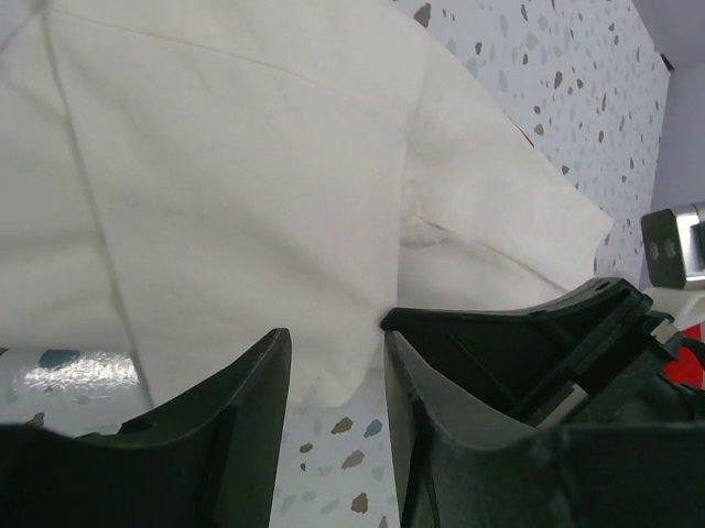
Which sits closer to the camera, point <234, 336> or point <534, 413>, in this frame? Point <534, 413>
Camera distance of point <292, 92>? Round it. About 25 cm
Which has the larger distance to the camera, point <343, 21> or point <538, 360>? Point <343, 21>
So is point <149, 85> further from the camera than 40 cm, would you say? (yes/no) No
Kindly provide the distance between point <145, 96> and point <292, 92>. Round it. About 8 cm
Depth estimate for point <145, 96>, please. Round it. About 20 cm
